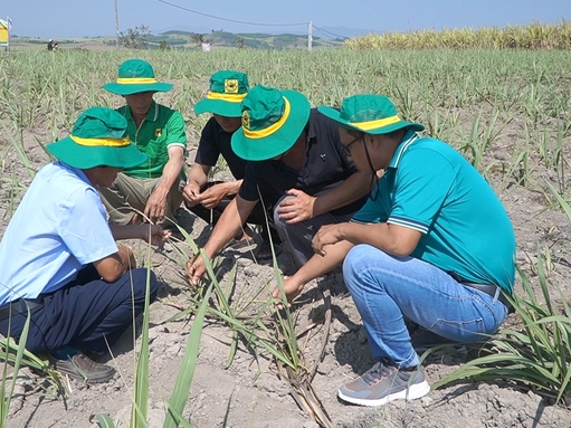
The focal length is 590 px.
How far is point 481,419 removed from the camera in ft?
5.31

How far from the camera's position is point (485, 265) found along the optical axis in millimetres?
1718

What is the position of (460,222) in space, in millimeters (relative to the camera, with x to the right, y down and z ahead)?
(496, 25, 1702)

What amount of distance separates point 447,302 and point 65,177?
118cm

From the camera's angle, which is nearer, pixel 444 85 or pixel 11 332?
pixel 11 332

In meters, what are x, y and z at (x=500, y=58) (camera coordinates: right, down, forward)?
(2.82, -2.05, 7.95)

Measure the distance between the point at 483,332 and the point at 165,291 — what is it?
128cm

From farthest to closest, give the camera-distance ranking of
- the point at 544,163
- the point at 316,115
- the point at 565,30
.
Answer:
the point at 565,30 → the point at 544,163 → the point at 316,115

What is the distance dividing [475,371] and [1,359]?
5.03 feet

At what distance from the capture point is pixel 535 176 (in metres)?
3.34

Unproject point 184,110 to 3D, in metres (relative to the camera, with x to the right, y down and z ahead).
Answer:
(-0.78, -0.81, 4.58)

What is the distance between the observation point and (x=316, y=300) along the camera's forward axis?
2342 millimetres

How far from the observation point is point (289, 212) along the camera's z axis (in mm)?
2196

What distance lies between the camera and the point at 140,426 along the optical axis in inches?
46.7

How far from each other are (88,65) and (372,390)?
6314mm

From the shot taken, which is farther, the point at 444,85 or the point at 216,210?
the point at 444,85

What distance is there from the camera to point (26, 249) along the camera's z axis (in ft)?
5.92

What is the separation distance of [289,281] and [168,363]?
500 millimetres

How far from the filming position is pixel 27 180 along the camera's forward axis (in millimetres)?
3403

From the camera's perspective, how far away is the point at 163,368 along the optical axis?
1.97 m

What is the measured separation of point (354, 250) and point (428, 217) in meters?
0.25

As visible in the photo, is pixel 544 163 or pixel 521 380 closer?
pixel 521 380

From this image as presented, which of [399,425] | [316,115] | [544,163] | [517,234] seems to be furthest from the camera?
[544,163]
